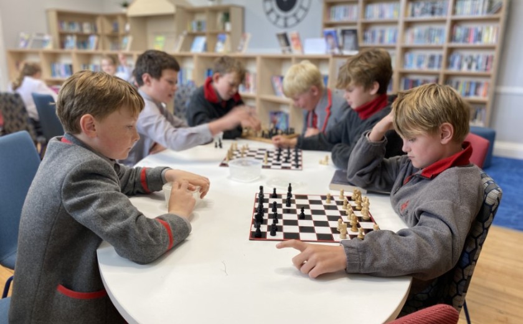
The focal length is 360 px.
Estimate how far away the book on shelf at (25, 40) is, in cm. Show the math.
Endpoints: (24, 32), (24, 48)
Real size ≈ 34.0 cm
Size in pixels = 48 - 32 = 16 px
Depth = focal length * real size / size in pixels = 360 * 34.0 / 16 = 765.0 cm
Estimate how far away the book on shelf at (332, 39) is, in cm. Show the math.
Endpoints: (329, 28), (334, 53)
Real size ≈ 26.0 cm
Size in pixels = sqrt((334 - 329)^2 + (53 - 28)^2) = 25 px
Depth = focal length * real size / size in pixels = 360 * 26.0 / 25 = 374.4 cm
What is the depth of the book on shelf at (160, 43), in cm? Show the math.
Endpoints: (159, 34), (159, 50)
Real size ≈ 33.4 cm
Size in pixels = 50 - 34 = 16 px
Depth = focal length * real size / size in pixels = 360 * 33.4 / 16 = 751.5 cm
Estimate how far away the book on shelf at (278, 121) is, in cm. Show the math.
Endpoints: (269, 119), (289, 119)
Real size ≈ 25.2 cm
Size in pixels = 289 - 269 = 20 px
Depth = focal length * real size / size in pixels = 360 * 25.2 / 20 = 453.6 cm
